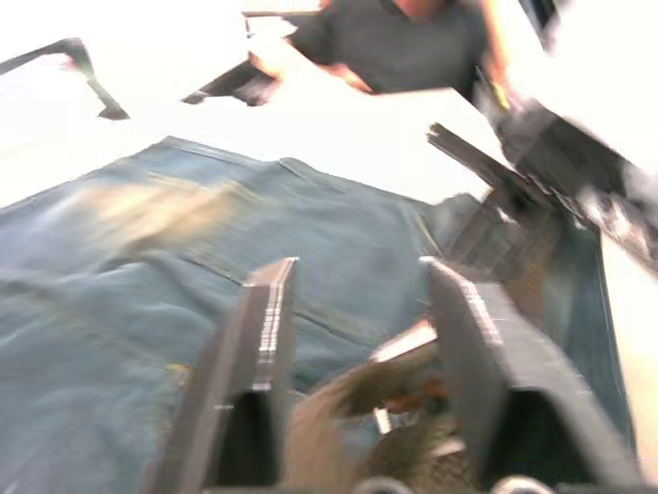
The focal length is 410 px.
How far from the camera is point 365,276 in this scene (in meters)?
0.280

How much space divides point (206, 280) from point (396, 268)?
0.131m

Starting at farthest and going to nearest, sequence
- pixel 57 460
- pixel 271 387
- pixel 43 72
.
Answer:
1. pixel 43 72
2. pixel 57 460
3. pixel 271 387

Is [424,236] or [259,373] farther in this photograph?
[424,236]

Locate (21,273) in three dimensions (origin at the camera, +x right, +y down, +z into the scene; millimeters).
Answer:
(-205, 20, 265)

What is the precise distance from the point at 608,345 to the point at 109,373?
28.0 centimetres

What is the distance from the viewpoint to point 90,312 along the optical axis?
239 mm

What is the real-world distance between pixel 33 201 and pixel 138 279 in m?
0.194

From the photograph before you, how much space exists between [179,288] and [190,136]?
31.8 centimetres

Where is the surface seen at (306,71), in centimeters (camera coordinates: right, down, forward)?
(-4.2, -35.7, 83.0)

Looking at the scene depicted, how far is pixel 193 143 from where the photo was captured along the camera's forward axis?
0.483m

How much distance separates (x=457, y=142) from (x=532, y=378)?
0.485 feet

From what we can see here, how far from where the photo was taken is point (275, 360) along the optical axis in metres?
0.066

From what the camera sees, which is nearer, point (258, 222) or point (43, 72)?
point (258, 222)

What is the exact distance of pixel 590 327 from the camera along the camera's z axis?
0.235 meters

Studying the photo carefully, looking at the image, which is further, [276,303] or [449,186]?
[449,186]

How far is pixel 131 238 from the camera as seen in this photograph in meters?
0.314

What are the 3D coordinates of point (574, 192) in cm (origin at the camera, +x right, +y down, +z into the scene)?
(9.0, -1.8, 14.4)

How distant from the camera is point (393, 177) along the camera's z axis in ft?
1.353

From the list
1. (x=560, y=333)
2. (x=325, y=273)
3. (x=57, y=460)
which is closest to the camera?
(x=57, y=460)

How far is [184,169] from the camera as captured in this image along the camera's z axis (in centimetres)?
42.4

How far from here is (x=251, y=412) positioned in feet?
0.202

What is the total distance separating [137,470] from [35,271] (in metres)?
0.171
